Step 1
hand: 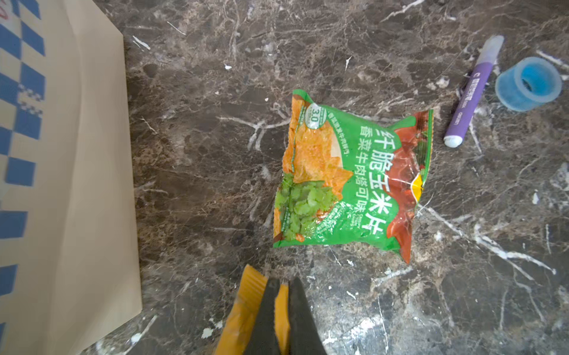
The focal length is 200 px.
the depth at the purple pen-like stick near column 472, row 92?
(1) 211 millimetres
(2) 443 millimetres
1
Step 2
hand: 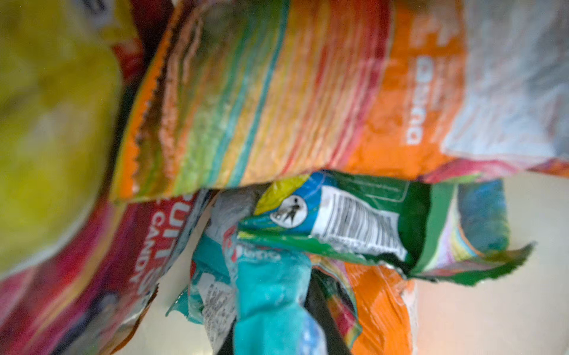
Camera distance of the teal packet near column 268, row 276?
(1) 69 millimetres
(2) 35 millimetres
1
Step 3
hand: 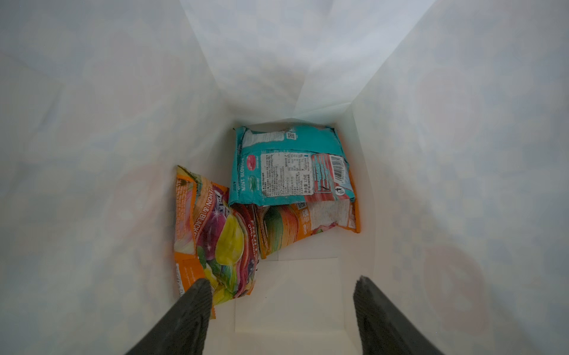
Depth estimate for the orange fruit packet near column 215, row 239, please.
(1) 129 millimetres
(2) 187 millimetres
2
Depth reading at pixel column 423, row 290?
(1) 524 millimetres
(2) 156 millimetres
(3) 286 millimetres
2
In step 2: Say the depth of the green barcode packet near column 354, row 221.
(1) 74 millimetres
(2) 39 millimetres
1
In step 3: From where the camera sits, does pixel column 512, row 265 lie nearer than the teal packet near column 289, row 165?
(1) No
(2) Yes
2
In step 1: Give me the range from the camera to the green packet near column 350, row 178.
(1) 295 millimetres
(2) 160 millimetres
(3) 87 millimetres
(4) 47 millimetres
2
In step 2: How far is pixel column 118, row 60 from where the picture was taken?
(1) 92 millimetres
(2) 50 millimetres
2
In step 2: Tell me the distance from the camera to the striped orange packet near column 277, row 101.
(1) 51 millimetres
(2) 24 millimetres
1
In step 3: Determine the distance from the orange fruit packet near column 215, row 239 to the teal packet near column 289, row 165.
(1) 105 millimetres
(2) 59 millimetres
1
